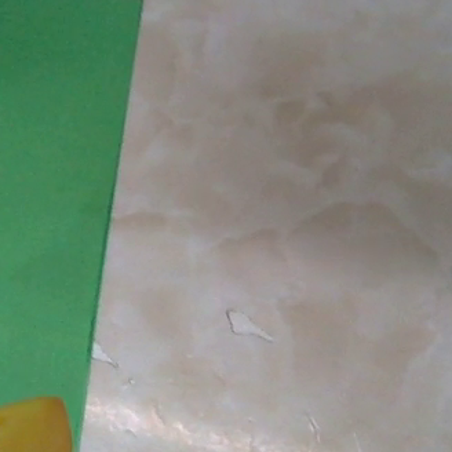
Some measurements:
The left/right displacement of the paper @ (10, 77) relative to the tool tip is 93 millimeters to the left.
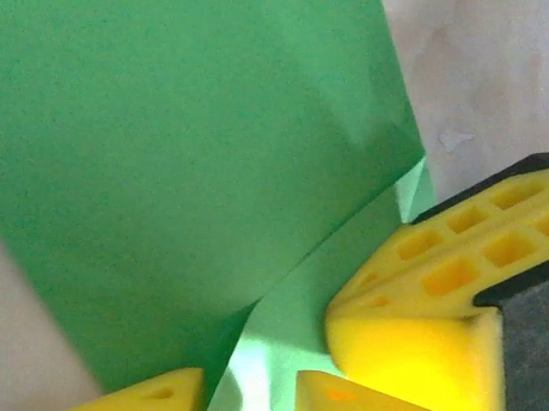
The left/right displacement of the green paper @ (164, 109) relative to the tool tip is 16 millimeters to the left.
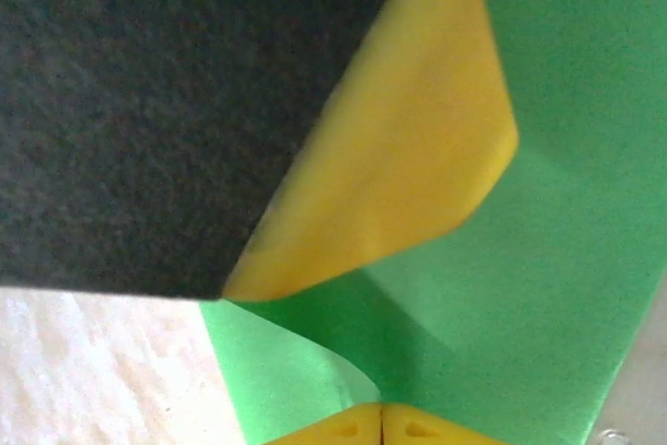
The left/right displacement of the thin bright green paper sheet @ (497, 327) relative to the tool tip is 21 millimeters to the right.
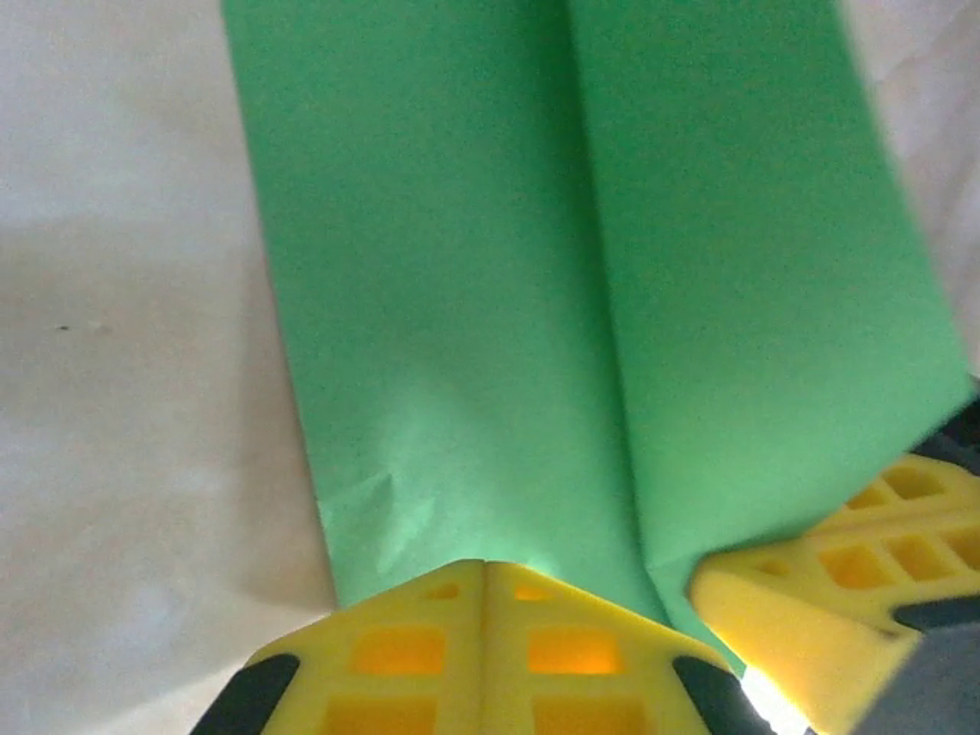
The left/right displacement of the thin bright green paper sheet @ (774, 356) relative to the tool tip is 47 millimeters to the right.
